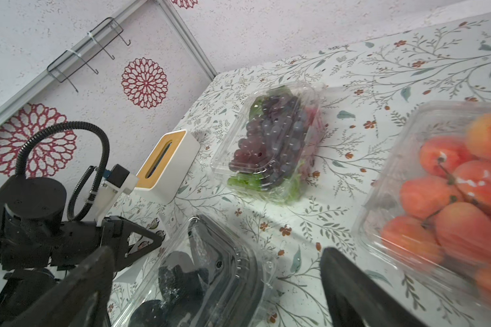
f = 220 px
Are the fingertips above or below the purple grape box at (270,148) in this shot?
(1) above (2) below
2
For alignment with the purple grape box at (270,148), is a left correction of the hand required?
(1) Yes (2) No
2
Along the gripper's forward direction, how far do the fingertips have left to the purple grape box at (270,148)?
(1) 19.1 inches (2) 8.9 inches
2
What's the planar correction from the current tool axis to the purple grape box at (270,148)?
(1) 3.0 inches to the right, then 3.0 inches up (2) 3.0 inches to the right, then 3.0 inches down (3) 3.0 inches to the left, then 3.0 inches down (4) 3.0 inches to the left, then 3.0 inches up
2
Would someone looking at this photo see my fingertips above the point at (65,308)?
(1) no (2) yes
2
